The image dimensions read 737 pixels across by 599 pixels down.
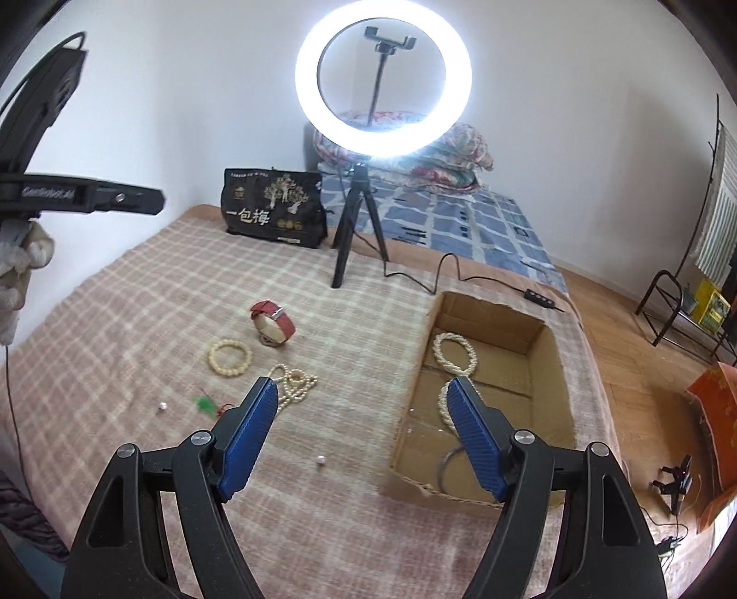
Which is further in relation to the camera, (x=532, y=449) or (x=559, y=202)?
(x=559, y=202)

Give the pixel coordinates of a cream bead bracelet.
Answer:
(229, 358)

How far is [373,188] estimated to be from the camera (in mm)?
986

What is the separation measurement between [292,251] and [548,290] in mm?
546

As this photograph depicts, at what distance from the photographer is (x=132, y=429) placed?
0.675 feet

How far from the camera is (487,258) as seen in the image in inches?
24.80

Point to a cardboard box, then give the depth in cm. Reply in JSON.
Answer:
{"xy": [548, 355], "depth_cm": 29.5}

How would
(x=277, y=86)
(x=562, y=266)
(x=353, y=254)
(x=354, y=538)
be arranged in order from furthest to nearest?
(x=562, y=266) > (x=277, y=86) > (x=353, y=254) > (x=354, y=538)

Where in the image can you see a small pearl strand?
[295, 385]

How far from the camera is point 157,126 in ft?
1.347

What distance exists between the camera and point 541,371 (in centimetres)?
29.8

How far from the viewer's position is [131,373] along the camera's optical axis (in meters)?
0.256

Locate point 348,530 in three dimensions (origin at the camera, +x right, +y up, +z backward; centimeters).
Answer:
(-1.2, -18.4, -17.8)

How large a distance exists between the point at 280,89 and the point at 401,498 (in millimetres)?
1121

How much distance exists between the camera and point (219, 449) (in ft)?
0.214

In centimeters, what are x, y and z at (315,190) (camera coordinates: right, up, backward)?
(-8.5, 21.0, -48.0)

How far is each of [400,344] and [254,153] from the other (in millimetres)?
806

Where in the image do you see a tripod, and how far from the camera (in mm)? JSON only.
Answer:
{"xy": [346, 234], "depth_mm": 437}

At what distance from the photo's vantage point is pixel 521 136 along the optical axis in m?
1.135

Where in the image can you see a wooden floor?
[645,341]

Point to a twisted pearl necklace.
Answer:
(454, 355)

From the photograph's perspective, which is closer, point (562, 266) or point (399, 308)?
point (399, 308)

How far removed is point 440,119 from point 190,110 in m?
0.601
